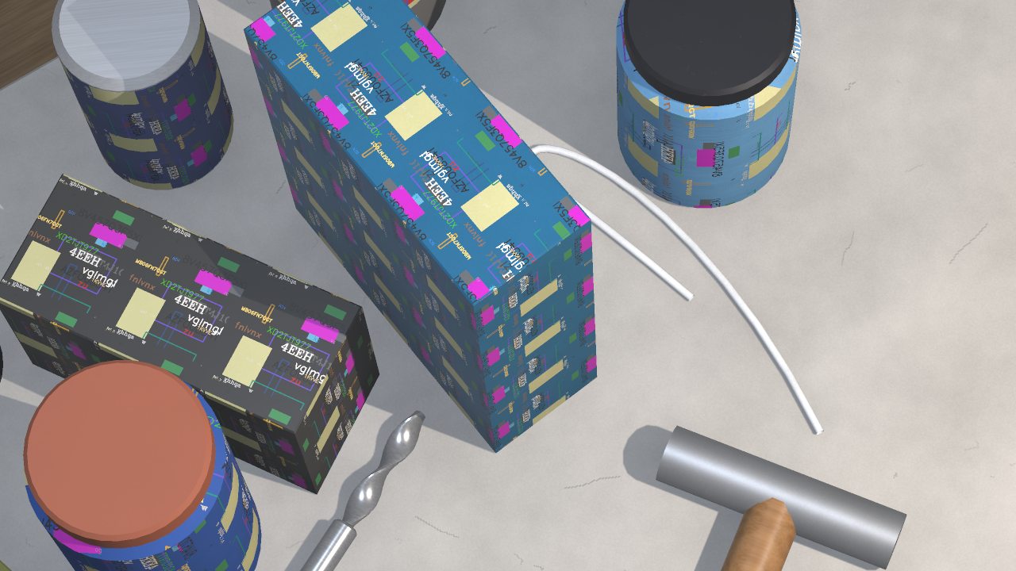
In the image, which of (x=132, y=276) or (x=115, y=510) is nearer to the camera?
(x=115, y=510)

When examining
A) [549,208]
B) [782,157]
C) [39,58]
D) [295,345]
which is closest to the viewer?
[549,208]

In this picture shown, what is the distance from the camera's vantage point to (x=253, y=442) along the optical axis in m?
1.284

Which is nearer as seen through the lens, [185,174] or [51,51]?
[185,174]

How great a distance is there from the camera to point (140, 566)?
1.193 meters

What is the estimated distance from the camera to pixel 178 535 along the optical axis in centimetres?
118.3

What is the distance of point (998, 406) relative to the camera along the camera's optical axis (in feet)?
4.340

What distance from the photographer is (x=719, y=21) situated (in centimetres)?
125.5

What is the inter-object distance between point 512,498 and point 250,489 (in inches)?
4.73

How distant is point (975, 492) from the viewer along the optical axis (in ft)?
4.294

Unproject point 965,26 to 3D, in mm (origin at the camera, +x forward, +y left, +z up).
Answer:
(1390, -220, 125)

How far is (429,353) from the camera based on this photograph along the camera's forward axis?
130.4 cm

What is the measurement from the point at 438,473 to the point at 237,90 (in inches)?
8.56

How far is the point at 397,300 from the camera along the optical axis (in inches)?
50.75

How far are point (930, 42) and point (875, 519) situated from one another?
9.81 inches

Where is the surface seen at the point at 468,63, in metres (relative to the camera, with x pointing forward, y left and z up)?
(1.394, 0.019, 0.107)

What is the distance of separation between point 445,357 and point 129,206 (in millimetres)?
154
